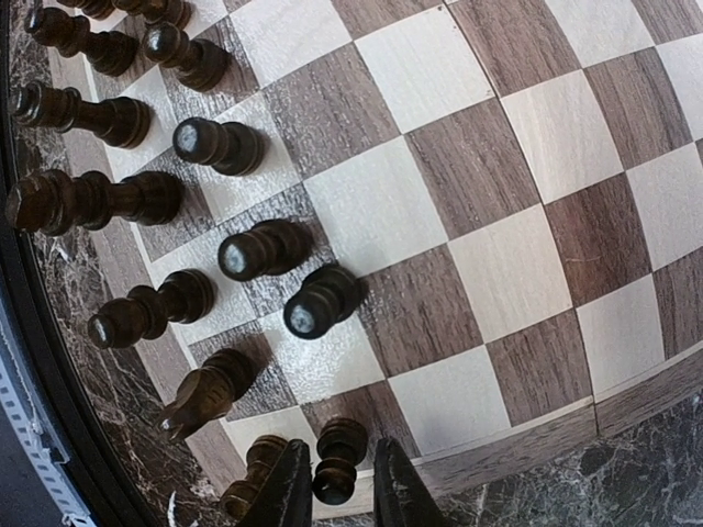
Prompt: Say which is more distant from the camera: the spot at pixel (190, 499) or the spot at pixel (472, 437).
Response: The spot at pixel (190, 499).

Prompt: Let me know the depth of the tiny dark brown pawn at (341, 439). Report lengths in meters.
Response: Roughly 0.102m.

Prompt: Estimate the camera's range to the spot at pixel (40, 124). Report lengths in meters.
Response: Roughly 0.071m.

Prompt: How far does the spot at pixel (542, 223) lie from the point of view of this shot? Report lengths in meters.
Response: Roughly 0.090m.

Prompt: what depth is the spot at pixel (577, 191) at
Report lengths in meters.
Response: Roughly 0.086m.

